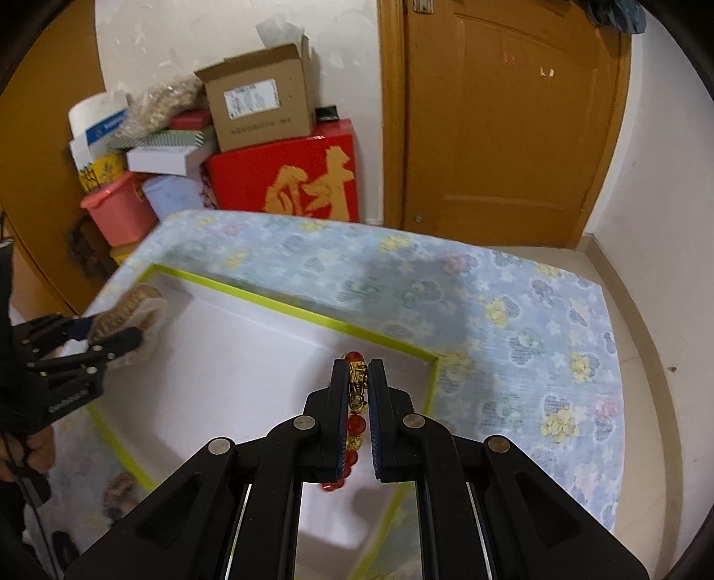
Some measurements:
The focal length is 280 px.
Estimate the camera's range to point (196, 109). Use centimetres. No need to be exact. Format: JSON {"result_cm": 48}
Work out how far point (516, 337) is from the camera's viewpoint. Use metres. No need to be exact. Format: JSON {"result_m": 0.18}
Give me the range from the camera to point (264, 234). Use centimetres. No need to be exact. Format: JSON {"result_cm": 28}
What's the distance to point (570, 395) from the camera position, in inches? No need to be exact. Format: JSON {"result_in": 6}
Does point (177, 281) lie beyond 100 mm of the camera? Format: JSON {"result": true}
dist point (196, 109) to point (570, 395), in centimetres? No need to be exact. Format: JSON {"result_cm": 85}
